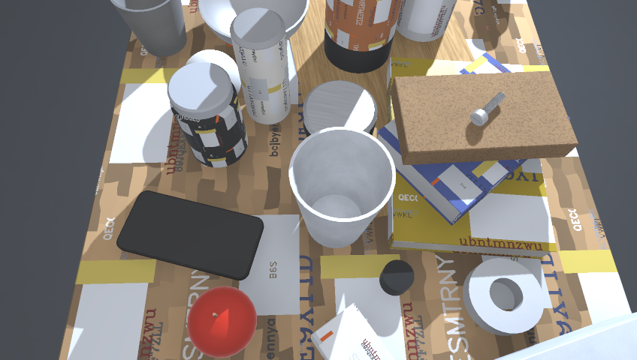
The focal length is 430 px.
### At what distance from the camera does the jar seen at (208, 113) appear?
0.396 m

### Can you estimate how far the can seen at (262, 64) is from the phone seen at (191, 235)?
0.188 m

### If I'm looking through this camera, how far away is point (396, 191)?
0.449 m

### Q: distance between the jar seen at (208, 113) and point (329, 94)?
0.154 m

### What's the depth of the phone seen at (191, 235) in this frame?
0.445 m

